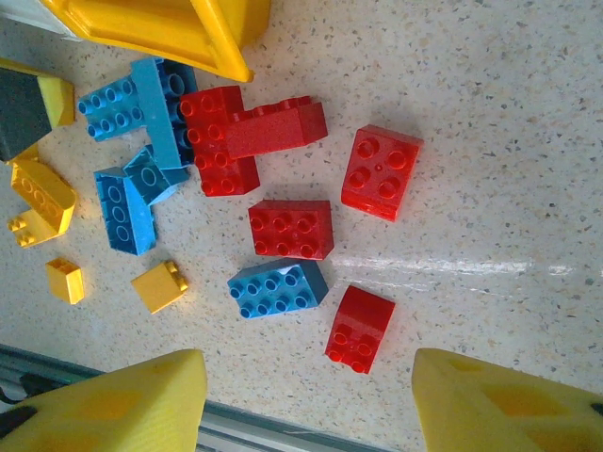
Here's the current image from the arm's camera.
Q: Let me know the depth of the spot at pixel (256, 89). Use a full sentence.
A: The camera is separated from the spot at pixel (256, 89) by 0.218 m.
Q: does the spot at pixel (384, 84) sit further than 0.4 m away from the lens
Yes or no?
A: no
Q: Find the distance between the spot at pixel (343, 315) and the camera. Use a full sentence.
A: The camera's distance to the spot at pixel (343, 315) comes out to 0.230 m.
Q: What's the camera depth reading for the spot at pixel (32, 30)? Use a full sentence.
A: From where the picture was taken, the spot at pixel (32, 30) is about 0.276 m away.
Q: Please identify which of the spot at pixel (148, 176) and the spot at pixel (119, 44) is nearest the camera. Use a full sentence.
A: Of the spot at pixel (148, 176) and the spot at pixel (119, 44), the camera is closer to the spot at pixel (119, 44).
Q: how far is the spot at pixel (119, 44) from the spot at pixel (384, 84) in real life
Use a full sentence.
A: As the crow flies, the spot at pixel (384, 84) to the spot at pixel (119, 44) is 0.149 m.
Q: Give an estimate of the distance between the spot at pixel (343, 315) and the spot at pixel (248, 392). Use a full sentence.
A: Measured point to point, the spot at pixel (343, 315) and the spot at pixel (248, 392) are 0.154 m apart.
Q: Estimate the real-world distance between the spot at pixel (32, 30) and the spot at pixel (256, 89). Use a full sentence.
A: Between the spot at pixel (32, 30) and the spot at pixel (256, 89), the distance is 0.198 m.
